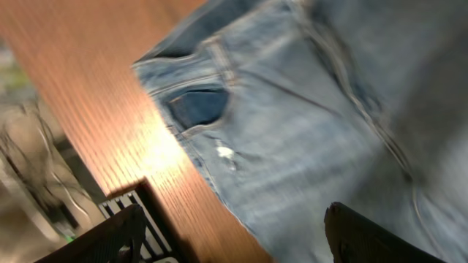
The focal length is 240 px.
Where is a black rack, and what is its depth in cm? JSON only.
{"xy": [150, 218], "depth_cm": 31.9}
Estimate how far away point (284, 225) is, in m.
0.327
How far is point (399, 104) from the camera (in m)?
0.271
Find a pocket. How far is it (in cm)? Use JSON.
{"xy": [197, 106], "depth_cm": 28.5}
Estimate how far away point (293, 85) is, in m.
0.272
